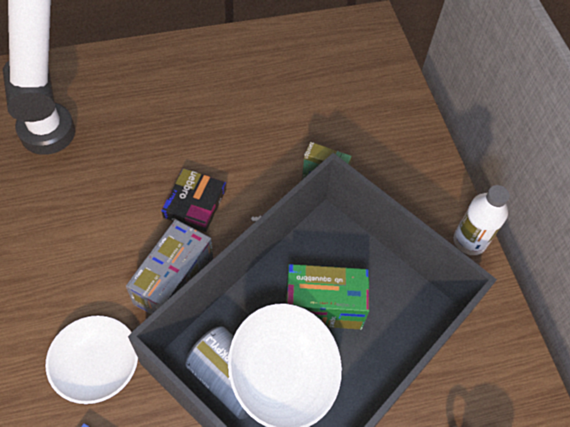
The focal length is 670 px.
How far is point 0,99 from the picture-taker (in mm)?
1172

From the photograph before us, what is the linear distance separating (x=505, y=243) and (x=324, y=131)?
1.518 ft

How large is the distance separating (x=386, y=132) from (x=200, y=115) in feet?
1.081

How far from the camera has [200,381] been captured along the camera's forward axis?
36.99 inches

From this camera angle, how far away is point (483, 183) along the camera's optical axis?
1384mm

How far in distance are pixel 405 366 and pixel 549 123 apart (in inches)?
19.05

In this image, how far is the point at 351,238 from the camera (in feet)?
3.489

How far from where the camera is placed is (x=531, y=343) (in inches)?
39.06

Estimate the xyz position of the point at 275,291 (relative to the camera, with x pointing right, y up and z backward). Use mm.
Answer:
(-15, -118, -1013)

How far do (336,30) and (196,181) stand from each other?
0.447 meters

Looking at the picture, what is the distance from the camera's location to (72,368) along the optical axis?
3.084ft

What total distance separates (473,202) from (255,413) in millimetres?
446

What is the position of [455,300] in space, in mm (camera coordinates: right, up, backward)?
(261, -133, -1010)

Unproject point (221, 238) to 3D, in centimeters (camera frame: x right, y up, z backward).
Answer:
(-10.0, -4.0, -105.6)

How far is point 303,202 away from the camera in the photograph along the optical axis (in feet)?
3.346

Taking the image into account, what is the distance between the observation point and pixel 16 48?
0.941 metres

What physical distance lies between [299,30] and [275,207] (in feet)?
1.596

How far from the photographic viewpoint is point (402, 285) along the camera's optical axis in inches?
40.41
